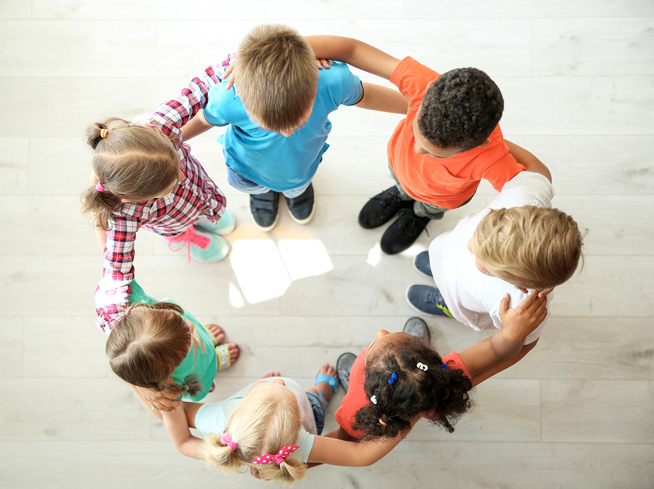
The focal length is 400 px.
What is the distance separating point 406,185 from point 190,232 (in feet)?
2.96

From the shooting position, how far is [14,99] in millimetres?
1833

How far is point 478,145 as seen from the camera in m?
1.01

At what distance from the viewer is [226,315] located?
179cm

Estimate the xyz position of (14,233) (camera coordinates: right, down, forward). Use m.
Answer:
(-1.39, -0.05, 1.79)

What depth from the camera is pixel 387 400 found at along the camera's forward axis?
106cm

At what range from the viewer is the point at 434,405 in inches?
42.3

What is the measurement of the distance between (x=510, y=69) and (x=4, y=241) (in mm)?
2404

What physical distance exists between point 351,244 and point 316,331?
42 centimetres

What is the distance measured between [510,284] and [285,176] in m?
0.75

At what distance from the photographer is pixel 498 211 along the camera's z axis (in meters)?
0.92

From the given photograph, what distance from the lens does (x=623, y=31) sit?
1.84 metres

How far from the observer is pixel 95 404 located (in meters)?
1.74

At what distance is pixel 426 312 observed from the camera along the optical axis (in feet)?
5.69

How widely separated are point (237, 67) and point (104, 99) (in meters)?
1.20

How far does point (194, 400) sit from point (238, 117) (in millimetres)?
1061

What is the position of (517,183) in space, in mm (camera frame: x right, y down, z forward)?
(498, -160, 1050)

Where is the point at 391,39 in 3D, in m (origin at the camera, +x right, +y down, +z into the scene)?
(0.29, -0.94, 1.83)
